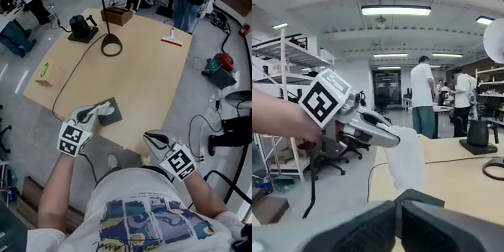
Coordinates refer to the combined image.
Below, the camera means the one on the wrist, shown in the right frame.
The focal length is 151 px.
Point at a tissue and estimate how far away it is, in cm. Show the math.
Pixel: (405, 160)
Endpoints: (386, 159), (423, 154)
Apparent size = sqrt((423 - 386)^2 + (159 - 154)^2) = 37 px
Actual size ≈ 7.8 cm
Distance = focal length * actual size / apparent size = 151 * 7.8 / 37 = 31.8 cm
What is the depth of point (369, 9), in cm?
207.6
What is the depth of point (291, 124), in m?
0.26
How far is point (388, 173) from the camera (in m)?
0.63
